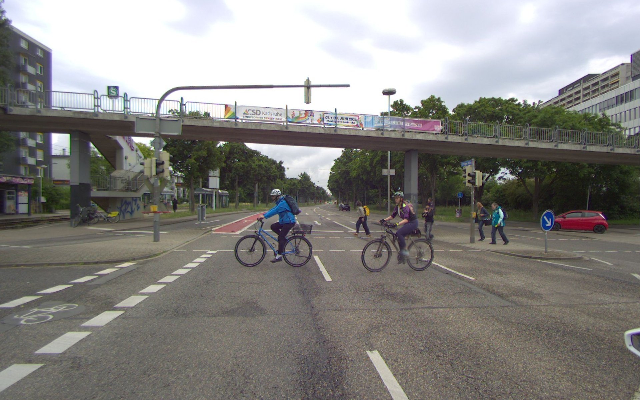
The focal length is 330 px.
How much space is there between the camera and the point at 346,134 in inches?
785

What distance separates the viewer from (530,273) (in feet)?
23.9

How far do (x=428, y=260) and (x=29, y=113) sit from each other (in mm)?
20689

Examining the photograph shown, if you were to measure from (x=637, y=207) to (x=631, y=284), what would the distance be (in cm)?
3808

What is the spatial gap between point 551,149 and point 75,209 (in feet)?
98.0

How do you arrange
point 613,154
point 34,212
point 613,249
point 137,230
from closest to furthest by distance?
point 613,249
point 137,230
point 613,154
point 34,212

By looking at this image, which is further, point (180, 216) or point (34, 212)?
point (34, 212)

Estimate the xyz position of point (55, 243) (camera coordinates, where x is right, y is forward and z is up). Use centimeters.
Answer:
(-844, 1038, -126)

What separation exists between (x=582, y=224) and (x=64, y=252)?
2720 centimetres

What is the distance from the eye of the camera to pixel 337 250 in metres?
10.2

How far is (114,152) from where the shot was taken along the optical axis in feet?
76.9

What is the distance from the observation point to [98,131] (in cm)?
1939

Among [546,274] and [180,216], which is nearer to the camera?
[546,274]

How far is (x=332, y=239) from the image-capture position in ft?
41.5

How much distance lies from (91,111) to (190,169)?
15.3 metres

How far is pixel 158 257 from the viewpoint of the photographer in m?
8.17

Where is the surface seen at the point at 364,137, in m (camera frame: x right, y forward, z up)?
(2.59, 20.43, 3.90)

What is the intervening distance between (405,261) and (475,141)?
16153 mm

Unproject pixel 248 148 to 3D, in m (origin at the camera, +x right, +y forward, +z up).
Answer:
(-10.72, 47.50, 7.43)

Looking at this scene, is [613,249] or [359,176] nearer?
[613,249]

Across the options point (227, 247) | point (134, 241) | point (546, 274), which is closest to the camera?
point (546, 274)

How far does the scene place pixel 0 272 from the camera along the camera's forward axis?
647 cm

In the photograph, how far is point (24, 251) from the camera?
845cm
